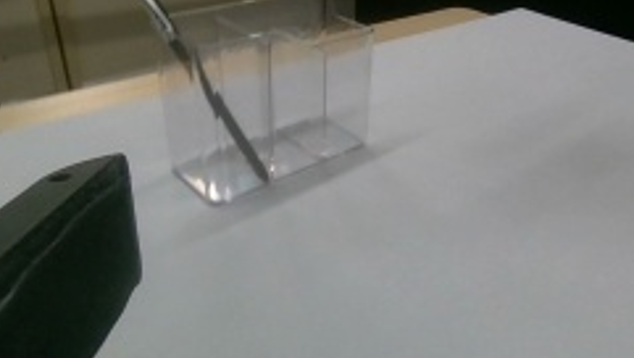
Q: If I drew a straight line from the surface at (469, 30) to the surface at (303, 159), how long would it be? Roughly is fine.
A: 35 cm
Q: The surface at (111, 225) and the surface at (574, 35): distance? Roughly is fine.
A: 64 cm
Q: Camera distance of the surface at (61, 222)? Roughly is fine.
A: 7 cm
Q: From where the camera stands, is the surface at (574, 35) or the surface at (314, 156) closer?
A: the surface at (314, 156)
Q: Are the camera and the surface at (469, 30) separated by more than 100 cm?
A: no
